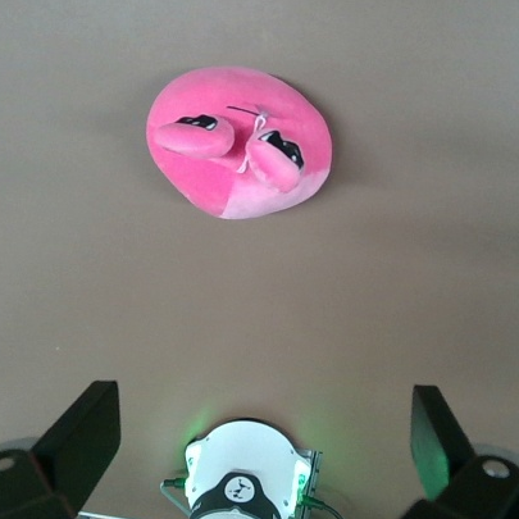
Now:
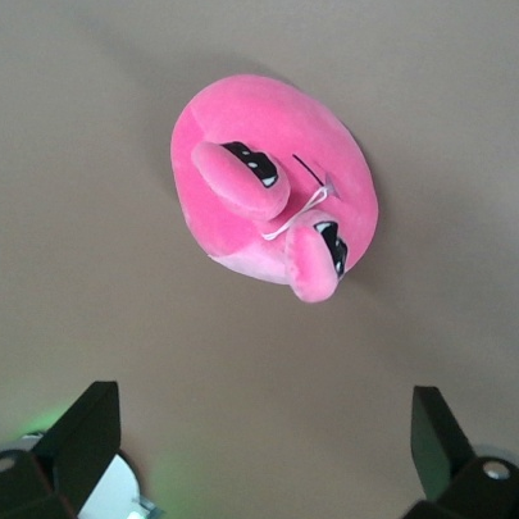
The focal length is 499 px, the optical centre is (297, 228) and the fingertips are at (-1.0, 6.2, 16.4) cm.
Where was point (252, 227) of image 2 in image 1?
[226, 169]
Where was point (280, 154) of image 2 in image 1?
[217, 110]
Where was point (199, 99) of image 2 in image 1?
[152, 112]
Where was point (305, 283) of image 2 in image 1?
[273, 178]
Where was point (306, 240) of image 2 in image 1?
[258, 149]
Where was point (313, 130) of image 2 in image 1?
[234, 83]
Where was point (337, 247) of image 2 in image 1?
[286, 146]
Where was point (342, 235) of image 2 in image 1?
[291, 139]
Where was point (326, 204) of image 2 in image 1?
[266, 125]
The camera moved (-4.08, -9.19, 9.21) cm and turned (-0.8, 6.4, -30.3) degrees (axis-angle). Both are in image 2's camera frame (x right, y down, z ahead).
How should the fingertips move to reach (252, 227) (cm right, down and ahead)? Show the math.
Same point in image 1: (226, 169)
Lens distortion: small
With the camera's turn undone = (226, 169) rotated by (0.8, -6.4, 30.3) degrees = (213, 118)
Shift in y = 118 - 227 = -109 px
Pixels from centre = 118 - 228 = -110 px
Depth = (focal length * move down - pixels from centre * move ahead) / shift = (499 * (-9.19) - (-110) * 9.21) / (-109) = (-4585.81 - (-1013.1)) / (-109) = -3572.71 / (-109) = 32.8 cm
Right of the camera = (x - centre x) * depth / focal length = (252 - 297) * 32.8 / 499 = -3.0 cm
Down from the camera = (y - centre y) * depth / focal length = (227 - 228) * 32.8 / 499 = -0.1 cm
From the fingertips = (right, down, depth) - fingertips = (-3.0, -0.1, 32.8) - (-1.0, 6.2, 16.4) = (-2.0, -6.3, 16.4) cm
Would the fingertips close on that exact spot? no
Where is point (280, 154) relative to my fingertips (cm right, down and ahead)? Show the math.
Same point in image 1: (217, 110)
Lens distortion: small
With the camera's turn undone = (217, 110) rotated by (0.8, -6.4, 30.3) degrees = (235, 62)
Shift in y = 62 - 154 = -92 px
Pixels from centre = 62 - 228 = -166 px
Depth = (focal length * move down - pixels from centre * move ahead) / shift = (499 * (-9.19) - (-166) * 9.21) / (-92) = (-4585.81 - (-1528.86)) / (-92) = -3056.95 / (-92) = 33.2 cm
Right of the camera = (x - centre x) * depth / focal length = (280 - 297) * 33.2 / 499 = -1.1 cm
Down from the camera = (y - centre y) * depth / focal length = (154 - 228) * 33.2 / 499 = -4.9 cm
From the fingertips = (right, down, depth) - fingertips = (-1.1, -4.9, 33.2) - (-1.0, 6.2, 16.4) = (-0.1, -11.1, 16.8) cm
Would the fingertips close on that exact spot? no
